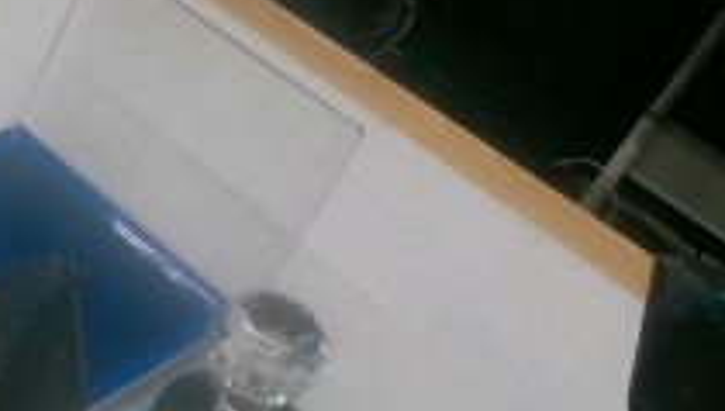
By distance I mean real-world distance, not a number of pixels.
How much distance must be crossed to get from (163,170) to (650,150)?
1578 mm

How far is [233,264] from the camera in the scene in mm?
296

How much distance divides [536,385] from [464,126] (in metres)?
1.82

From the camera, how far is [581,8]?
1.81 meters

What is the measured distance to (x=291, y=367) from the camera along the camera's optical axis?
0.20 meters

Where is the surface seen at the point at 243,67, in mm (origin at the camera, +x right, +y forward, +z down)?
(-46, 288, -52)

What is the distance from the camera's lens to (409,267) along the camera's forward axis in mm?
373

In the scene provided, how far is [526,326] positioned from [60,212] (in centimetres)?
22.2

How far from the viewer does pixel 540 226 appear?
0.49m

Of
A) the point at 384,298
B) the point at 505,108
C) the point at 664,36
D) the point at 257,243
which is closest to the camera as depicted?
the point at 257,243

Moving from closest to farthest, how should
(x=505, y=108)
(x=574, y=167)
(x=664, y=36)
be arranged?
(x=664, y=36), (x=574, y=167), (x=505, y=108)

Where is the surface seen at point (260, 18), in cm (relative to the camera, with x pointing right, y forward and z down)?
(-8.0, 58.9, -14.3)

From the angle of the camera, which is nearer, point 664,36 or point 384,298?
point 384,298

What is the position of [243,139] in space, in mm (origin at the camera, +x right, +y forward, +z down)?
(-46, 289, -25)

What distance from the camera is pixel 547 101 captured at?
190.9cm

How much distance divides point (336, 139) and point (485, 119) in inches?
72.21

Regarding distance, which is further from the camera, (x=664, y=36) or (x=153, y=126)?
(x=664, y=36)

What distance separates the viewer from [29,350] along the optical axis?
0.248 feet

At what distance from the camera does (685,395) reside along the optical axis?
0.289 feet

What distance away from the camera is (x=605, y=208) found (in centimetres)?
177.6

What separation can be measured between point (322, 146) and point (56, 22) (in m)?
0.24

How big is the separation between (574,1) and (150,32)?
167.2cm

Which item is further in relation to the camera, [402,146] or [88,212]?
[402,146]
